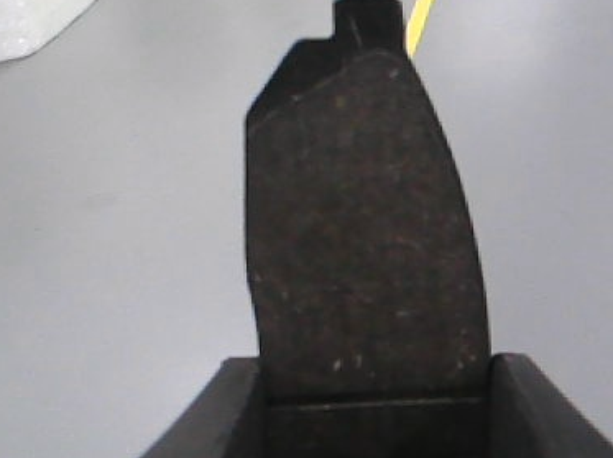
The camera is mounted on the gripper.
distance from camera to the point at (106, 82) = 255.0 cm
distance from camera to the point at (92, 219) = 196.5 cm
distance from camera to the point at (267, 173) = 13.1 cm
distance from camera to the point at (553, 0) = 286.6 cm
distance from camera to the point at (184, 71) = 257.5 cm
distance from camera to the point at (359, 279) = 12.5 cm
